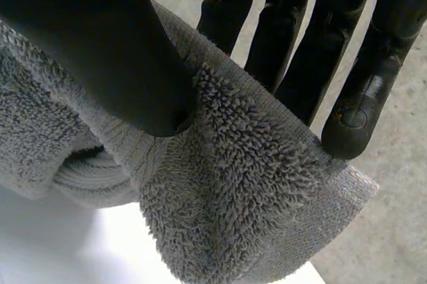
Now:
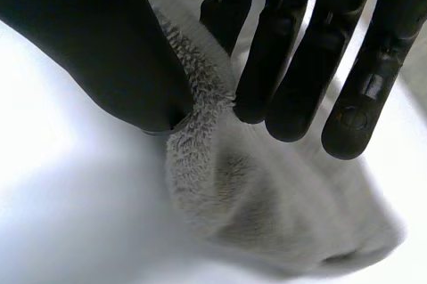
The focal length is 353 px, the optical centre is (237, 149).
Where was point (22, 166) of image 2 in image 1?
out of view
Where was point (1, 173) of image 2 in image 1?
out of view
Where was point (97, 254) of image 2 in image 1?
out of view
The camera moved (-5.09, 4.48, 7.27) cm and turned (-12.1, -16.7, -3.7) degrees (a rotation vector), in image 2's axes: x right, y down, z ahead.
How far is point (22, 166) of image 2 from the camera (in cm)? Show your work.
Match in image 1: out of view, so can't triangulate
Depth by eye: about 19.1 cm
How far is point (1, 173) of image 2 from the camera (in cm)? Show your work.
Match in image 1: out of view, so can't triangulate
Depth by eye: about 18.4 cm
